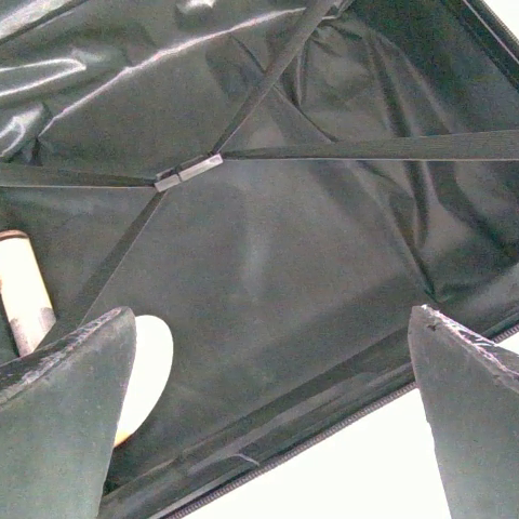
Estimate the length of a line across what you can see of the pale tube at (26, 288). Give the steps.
True size: about 3.3 cm
Edges: (0, 298), (43, 283)
Size in the image = sqrt((43 - 0)^2 + (298 - 283)^2) = 46 px
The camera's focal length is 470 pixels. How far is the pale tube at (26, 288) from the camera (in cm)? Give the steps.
Depth = focal length * true size / size in the image = 470 * 3.3 / 46 = 33.7 cm
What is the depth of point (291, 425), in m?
0.24
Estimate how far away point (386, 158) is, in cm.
27.6
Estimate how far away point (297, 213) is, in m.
0.36
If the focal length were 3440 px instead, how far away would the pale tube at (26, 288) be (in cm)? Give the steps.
Depth = focal length * true size / size in the image = 3440 * 3.3 / 46 = 246.8 cm
